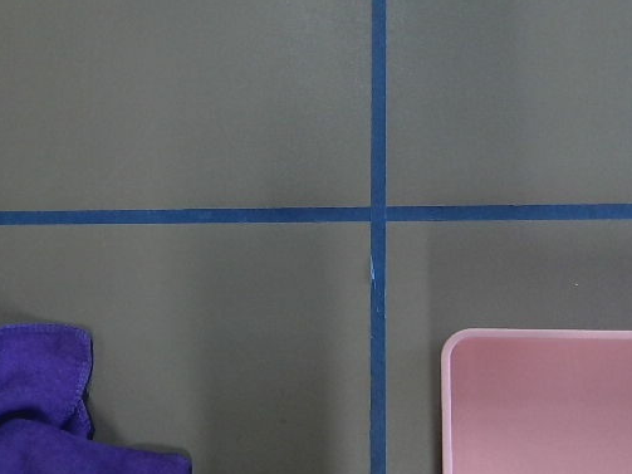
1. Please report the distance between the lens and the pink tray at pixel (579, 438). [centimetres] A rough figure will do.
36
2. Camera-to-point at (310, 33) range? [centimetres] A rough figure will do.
41
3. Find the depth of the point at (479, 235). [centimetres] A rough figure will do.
38
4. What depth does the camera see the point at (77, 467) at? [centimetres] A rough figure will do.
37
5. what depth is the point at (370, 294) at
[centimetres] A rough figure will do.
39
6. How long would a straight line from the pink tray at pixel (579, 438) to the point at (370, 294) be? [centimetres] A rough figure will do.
16
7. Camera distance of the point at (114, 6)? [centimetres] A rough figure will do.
43
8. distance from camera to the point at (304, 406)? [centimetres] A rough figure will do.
39
